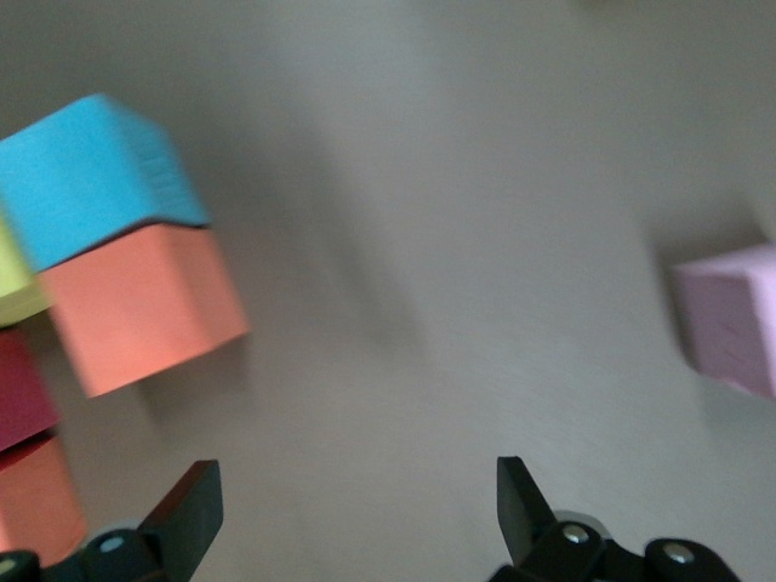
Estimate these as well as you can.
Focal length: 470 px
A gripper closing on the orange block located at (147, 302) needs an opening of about 0.086 m.
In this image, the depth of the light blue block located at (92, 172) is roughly 0.210 m.
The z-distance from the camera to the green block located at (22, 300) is 0.233 m.
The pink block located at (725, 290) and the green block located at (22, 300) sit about 0.344 m from each other.
